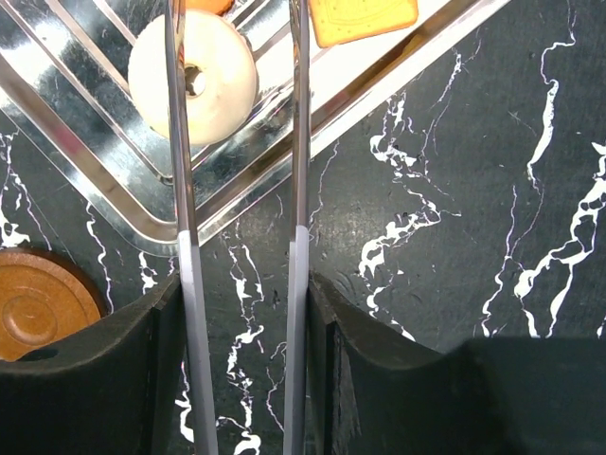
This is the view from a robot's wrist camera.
Swinging the camera to the right, is the metal tray at column 39, row 49 lost from view later or earlier than the middle of the current shot?
earlier
With pixel columns counted from the left edge, is the metal tray at column 39, row 49's column minus the centre column positive or negative?
negative
